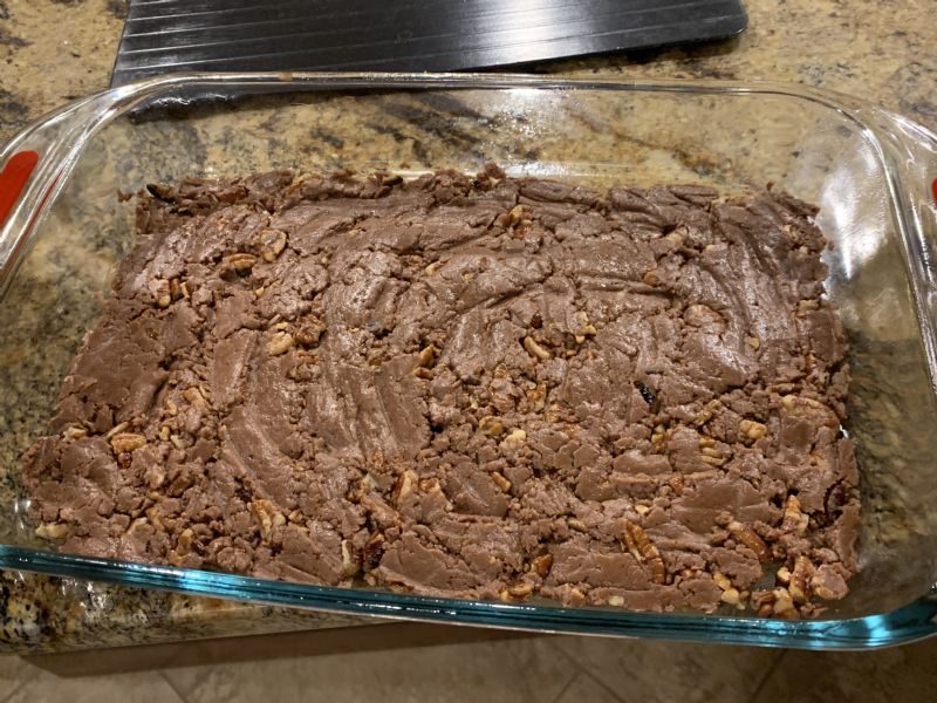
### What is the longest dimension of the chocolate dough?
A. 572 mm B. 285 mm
B.

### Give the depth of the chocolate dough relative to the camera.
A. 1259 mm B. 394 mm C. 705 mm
B.

